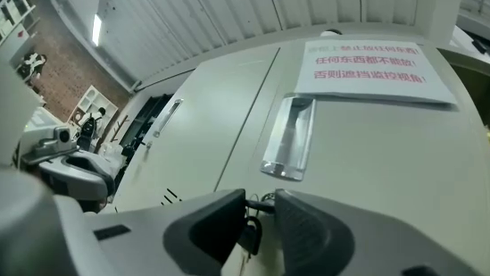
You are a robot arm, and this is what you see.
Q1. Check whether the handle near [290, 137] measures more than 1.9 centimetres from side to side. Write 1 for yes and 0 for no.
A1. 1

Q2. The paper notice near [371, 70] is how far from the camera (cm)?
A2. The depth is 14 centimetres.

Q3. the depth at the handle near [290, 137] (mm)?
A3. Maybe 139 millimetres.

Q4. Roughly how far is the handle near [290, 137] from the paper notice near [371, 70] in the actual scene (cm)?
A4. Around 15 centimetres, point to point.

